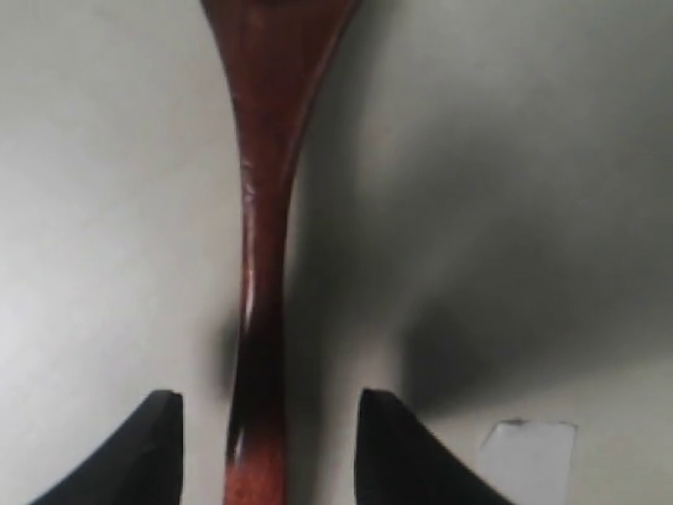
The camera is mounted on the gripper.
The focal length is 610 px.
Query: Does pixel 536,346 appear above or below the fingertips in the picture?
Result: In the picture, pixel 536,346 is above the fingertips.
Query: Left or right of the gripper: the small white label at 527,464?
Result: The answer is right.
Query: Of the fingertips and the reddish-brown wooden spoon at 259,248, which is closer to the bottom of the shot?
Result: The fingertips are closer to the bottom edge than the reddish-brown wooden spoon at 259,248.
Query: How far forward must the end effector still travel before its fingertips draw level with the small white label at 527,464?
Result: Roughly 0.9 centimeters.
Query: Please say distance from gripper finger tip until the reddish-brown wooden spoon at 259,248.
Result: My estimate: 3.8 centimeters.
